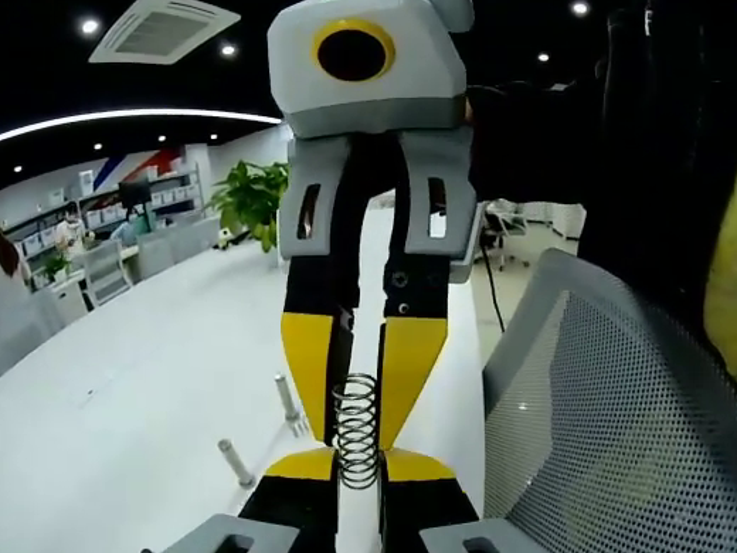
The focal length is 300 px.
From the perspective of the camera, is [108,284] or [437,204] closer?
[437,204]

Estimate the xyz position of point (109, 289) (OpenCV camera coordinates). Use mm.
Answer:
(-2503, 42, 2099)

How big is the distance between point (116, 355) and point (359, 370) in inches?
20.23

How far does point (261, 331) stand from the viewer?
0.49 m

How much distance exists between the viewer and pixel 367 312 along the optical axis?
0.52 m

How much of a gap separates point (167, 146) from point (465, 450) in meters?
7.03

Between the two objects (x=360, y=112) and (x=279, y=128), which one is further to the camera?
(x=279, y=128)

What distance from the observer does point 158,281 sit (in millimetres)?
957

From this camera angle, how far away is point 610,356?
15.7 cm

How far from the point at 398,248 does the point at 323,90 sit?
0.224 ft

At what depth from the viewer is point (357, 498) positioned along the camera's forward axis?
7.55 inches

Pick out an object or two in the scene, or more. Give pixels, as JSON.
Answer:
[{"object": "spring", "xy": [359, 433]}]

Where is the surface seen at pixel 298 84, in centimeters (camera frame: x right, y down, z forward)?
(-2.6, -7.5, 9.7)

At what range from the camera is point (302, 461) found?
0.08m

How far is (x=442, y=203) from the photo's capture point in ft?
0.36

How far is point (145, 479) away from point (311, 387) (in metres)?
0.28

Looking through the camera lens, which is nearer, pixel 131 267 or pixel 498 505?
pixel 498 505

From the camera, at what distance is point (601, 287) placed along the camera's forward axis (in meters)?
0.19
